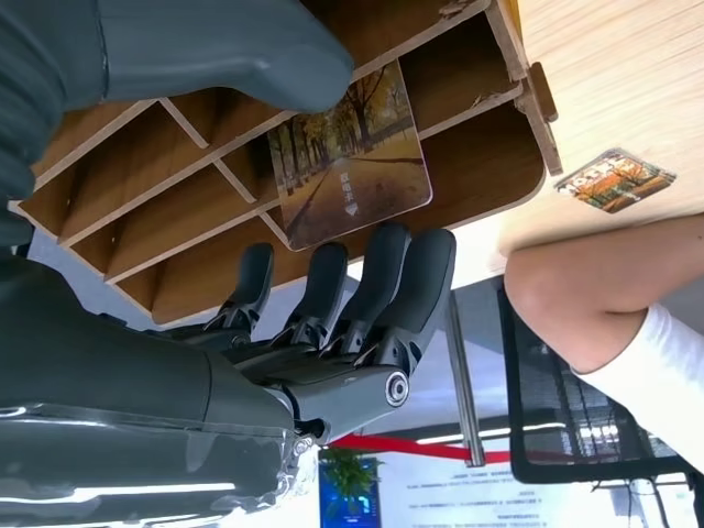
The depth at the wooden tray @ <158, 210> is 0.177 meters.
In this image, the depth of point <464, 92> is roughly 0.116 meters.
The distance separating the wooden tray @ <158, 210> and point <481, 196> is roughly 0.118 meters.
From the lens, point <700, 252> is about 0.387 meters away.
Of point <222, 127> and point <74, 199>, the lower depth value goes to point <222, 127>.
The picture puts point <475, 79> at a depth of 0.116 meters.
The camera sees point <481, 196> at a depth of 0.132 meters.
